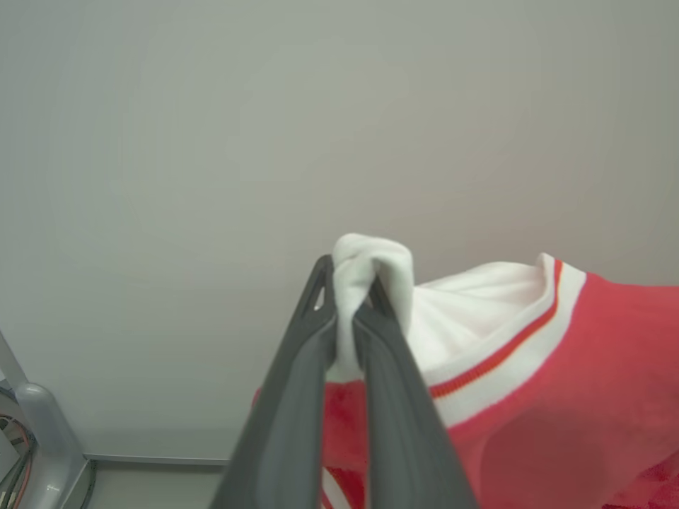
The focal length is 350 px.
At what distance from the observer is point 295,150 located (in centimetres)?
23.6

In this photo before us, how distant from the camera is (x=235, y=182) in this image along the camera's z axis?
0.241 metres

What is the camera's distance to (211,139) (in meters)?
0.230

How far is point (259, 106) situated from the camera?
0.220 meters

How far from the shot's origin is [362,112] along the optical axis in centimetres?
22.4

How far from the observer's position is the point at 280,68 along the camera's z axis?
21.4 centimetres

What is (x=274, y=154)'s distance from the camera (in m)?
0.237

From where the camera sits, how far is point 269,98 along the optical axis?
8.61 inches

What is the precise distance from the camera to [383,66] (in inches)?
8.48
